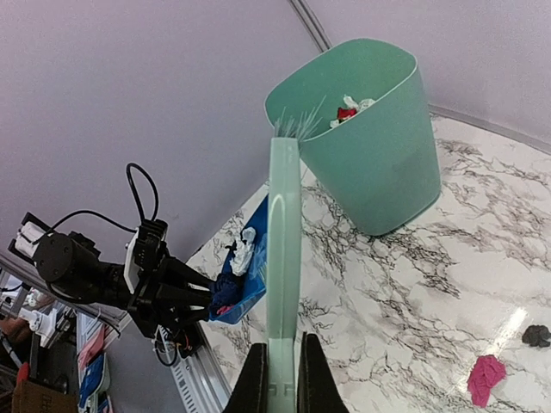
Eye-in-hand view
### How much distance separates the camera from pixel [397, 188], in cm?
40.6

### How much distance separates the camera from pixel [386, 244], in cm?
48.1

### How much distance separates the camera from pixel [33, 46], in cm?
43.7

### How much distance separates the camera from pixel [322, 269], in cm?
52.8

### How much distance separates the camera from pixel [309, 256], in cm?
56.2

